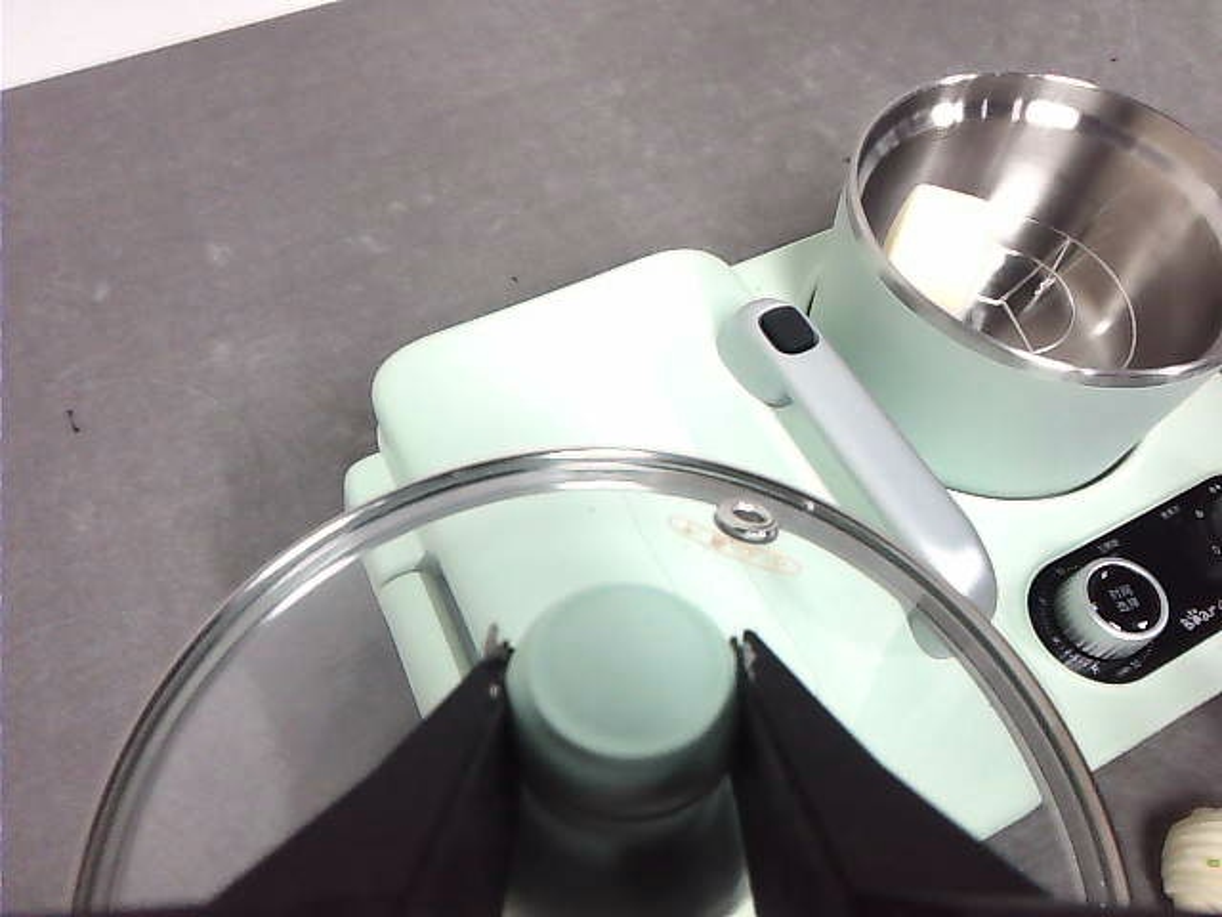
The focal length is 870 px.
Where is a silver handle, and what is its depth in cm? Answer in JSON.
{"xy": [770, 344], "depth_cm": 31.0}
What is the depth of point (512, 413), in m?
0.336
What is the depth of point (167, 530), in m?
0.402
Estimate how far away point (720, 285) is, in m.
0.373
